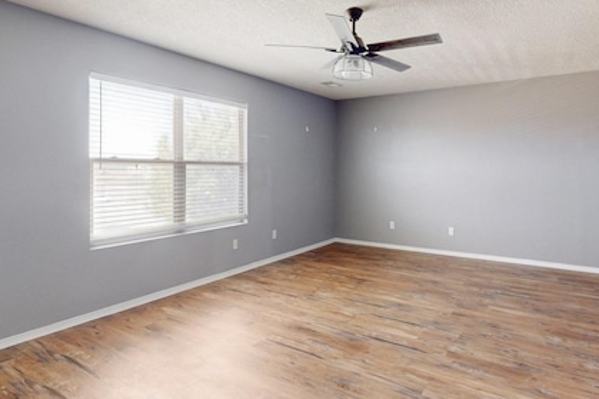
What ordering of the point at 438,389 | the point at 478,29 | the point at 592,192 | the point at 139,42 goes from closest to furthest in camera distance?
the point at 438,389
the point at 478,29
the point at 139,42
the point at 592,192

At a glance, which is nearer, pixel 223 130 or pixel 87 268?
pixel 87 268

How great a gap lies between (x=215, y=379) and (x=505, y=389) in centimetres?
177

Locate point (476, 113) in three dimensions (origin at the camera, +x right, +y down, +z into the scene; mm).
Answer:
(2640, -1277, 5058)

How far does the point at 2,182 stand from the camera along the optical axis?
9.65ft

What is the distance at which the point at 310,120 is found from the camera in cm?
597

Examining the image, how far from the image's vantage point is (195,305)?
3790 millimetres

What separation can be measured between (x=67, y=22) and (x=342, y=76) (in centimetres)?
237

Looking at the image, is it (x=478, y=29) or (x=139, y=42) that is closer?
(x=478, y=29)

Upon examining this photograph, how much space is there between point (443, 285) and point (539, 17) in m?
2.87

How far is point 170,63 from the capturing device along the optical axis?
3.93 m

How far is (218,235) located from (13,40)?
2.64 metres

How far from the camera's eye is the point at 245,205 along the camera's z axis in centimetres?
499

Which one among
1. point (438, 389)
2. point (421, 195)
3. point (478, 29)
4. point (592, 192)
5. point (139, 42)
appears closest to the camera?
point (438, 389)

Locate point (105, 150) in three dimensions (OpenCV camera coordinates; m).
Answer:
(-1.75, -0.47, 3.51)

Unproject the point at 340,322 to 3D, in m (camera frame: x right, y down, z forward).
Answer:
(0.38, 1.05, 3.25)

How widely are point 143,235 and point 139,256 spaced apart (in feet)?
0.71

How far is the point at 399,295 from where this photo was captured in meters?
3.86

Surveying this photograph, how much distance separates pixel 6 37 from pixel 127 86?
3.12 feet

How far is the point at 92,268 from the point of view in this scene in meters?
3.49

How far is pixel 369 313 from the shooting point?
3407mm

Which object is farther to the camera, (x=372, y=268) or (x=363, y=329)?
(x=372, y=268)

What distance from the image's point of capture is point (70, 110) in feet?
10.7
